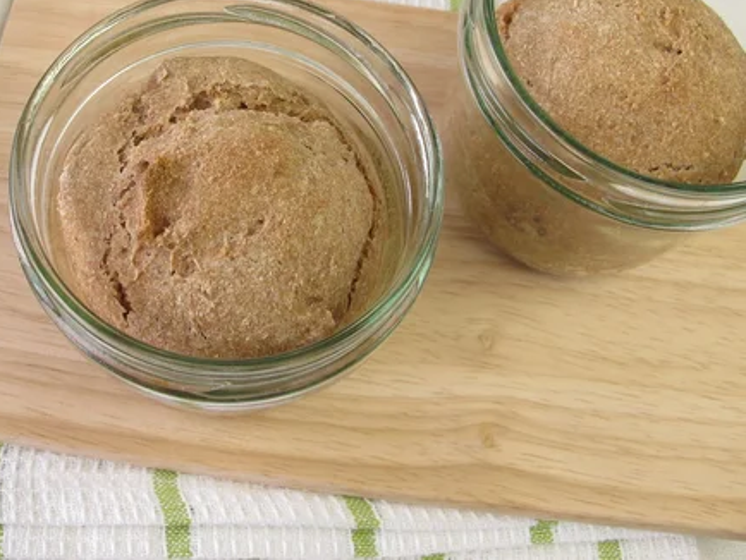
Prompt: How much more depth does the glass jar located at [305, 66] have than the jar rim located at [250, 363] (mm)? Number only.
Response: 74

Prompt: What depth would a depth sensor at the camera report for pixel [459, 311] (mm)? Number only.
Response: 394

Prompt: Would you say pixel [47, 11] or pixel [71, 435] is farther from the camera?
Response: pixel [47, 11]

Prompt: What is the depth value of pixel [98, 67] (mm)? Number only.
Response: 386

